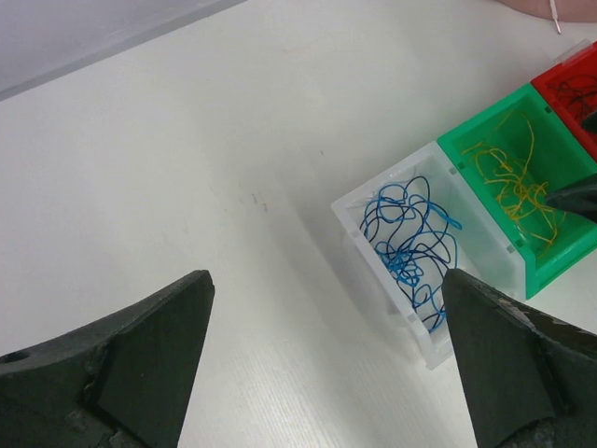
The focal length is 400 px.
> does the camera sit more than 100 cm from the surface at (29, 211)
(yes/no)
No.
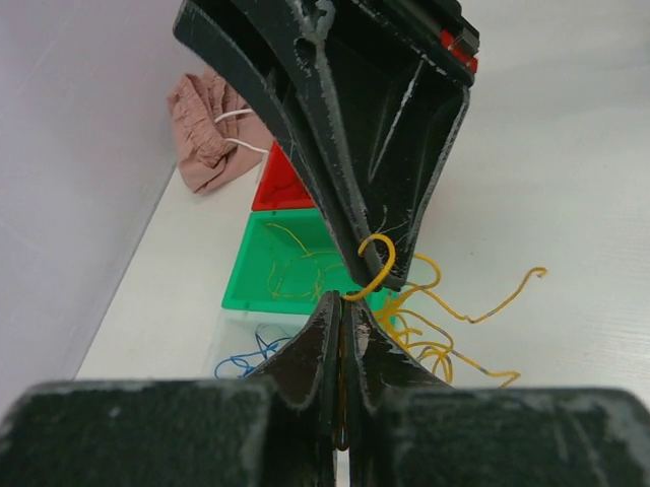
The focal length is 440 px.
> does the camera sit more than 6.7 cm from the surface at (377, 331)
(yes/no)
Yes.
